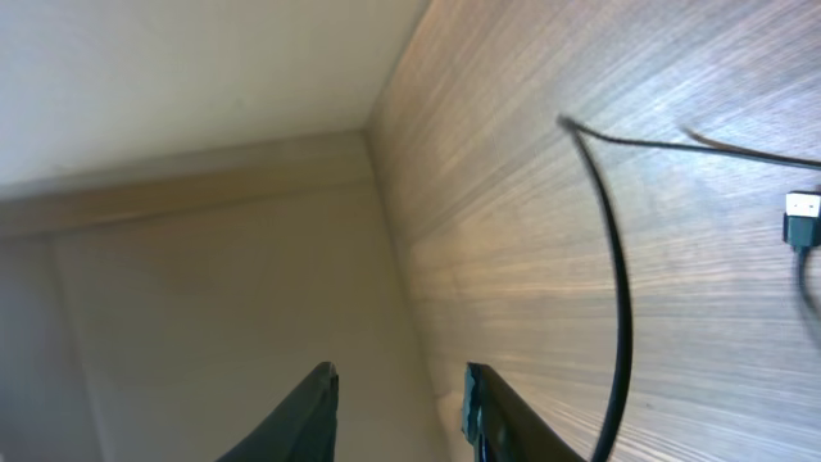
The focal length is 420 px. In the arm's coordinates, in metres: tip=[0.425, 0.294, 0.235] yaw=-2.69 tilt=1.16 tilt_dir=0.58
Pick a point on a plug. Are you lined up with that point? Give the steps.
Plug: at (802, 222)
Where the gripper would land, going straight down: right of the image
Offset right in the image ≈ -0.033 m
Offset up in the image ≈ -0.029 m
Image right, in the arm's axes = (cos(yaw), sin(yaw)) = (cos(-2.69), sin(-2.69)) = (-0.900, -0.436)
Image up, in the arm's axes = (-sin(yaw), cos(yaw)) = (0.436, -0.900)
Move = offset right × image right + offset up × image up = -0.033 × (-0.900, -0.436) + (-0.029) × (0.436, -0.900) = (0.017, 0.040) m
New position = tip + move = (0.425, 0.294) + (0.017, 0.040) = (0.442, 0.334) m
Distance to move = √(0.017² + 0.040²) = 0.043 m
Lined up (within 0.02 m)? 0.043 ≥ 0.02, so no
